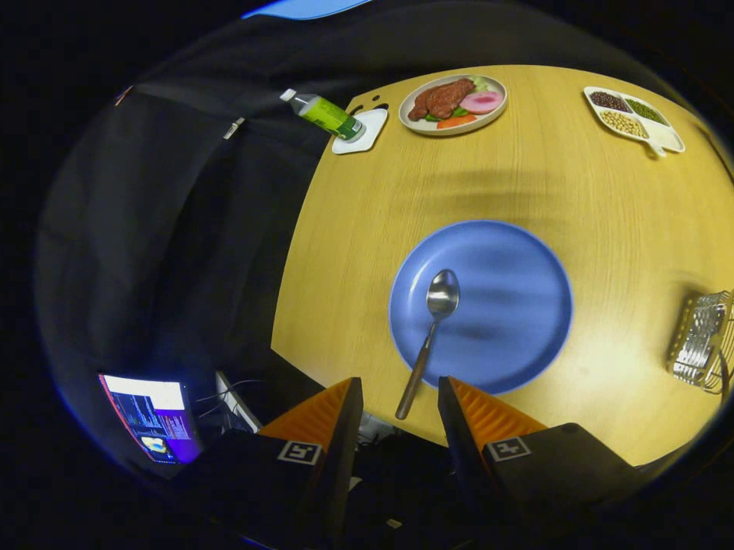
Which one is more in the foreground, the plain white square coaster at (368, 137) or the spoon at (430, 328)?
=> The spoon
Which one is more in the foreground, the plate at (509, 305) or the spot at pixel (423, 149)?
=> The plate at (509, 305)
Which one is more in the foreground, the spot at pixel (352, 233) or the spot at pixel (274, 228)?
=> The spot at pixel (352, 233)
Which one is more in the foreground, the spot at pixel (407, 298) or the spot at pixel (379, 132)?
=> The spot at pixel (407, 298)
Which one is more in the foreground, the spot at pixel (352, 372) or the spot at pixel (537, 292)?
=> The spot at pixel (537, 292)
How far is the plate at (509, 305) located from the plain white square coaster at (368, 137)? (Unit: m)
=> 0.452 m
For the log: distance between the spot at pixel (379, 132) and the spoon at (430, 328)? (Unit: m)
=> 0.449 m
